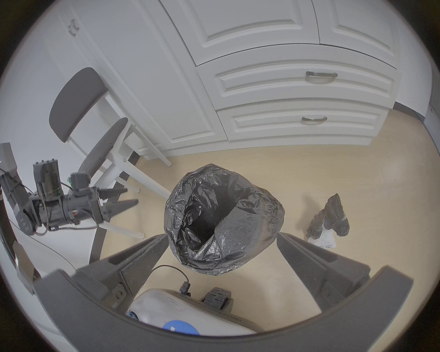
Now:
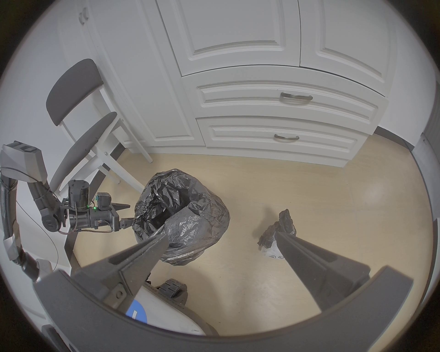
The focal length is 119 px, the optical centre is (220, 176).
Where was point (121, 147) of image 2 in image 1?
[136, 155]
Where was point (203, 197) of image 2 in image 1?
[252, 193]
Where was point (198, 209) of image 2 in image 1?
[250, 207]
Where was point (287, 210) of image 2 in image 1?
[336, 195]
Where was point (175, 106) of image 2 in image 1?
[192, 101]
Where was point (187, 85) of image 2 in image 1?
[203, 75]
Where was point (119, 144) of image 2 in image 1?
[133, 152]
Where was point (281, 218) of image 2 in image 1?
[331, 204]
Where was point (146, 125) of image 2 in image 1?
[160, 127]
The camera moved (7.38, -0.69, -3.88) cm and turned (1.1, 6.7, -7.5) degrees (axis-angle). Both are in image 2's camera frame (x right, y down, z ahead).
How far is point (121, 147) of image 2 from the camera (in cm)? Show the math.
Same point in image 1: (136, 155)
Lens distortion: too large to triangulate
Depth ≈ 98.4 cm
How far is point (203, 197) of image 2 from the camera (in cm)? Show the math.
Same point in image 1: (252, 193)
Lens distortion: small
Corrected for the turn = (252, 193) rotated by (-1.1, -6.7, 7.5) degrees = (235, 198)
Disparity in x = 235 − 203 = 32 px
Pixels from centre = 235 − 220 = 15 px
Depth = (focal length × move right − pixels from centre × move ahead) / disparity = (119 × 7.38 − 15 × (-3.88)) / 32 = (878.22 − (-58.2)) / 32 = 936.42 / 32 = 29.3 cm
